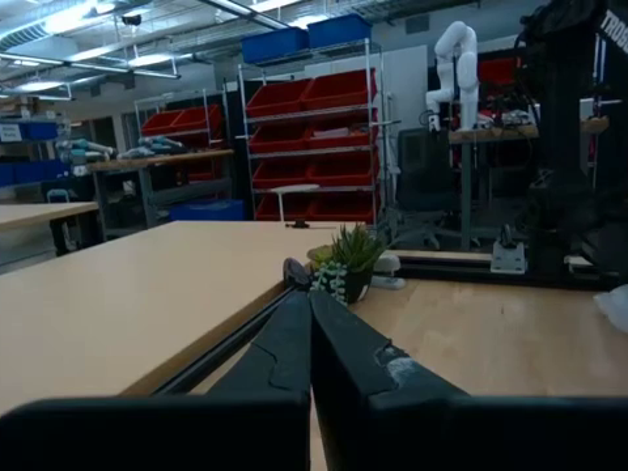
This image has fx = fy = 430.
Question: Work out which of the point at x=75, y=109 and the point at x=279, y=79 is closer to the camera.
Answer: point at x=279, y=79

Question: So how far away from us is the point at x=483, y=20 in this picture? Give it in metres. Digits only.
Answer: 4.8

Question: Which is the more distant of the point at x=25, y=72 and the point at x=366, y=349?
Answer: point at x=25, y=72

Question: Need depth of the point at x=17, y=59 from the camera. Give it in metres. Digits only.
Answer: 5.1

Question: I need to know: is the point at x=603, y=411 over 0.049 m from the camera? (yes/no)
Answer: no

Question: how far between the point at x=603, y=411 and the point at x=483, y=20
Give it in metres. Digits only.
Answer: 5.6

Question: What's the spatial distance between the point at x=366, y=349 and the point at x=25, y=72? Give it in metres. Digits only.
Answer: 6.8

